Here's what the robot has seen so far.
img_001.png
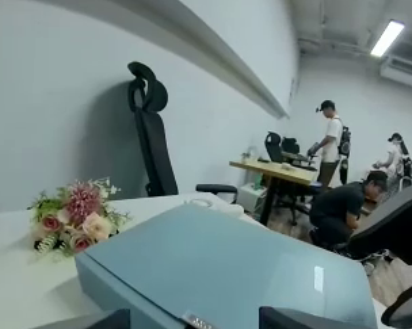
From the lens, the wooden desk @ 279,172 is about 147.3cm away.
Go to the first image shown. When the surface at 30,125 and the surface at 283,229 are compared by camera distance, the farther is the surface at 283,229.
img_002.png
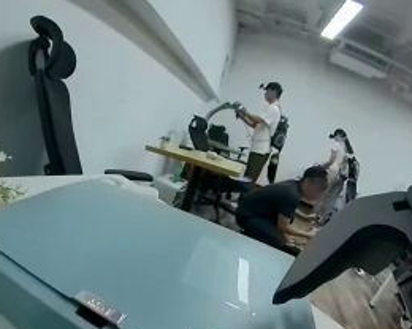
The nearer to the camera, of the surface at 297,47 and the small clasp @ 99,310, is the small clasp @ 99,310.
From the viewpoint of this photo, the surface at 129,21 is 131.4cm away.
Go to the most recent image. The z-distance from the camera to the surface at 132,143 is 184.9cm.
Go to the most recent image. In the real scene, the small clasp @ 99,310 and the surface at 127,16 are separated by 154.2cm, point to point.
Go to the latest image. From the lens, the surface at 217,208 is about 302.1cm away.
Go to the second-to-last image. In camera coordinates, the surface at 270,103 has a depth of 333.6cm.
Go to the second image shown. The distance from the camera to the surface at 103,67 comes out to 119.0cm.
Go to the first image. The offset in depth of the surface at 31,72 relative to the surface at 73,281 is 28.2cm.
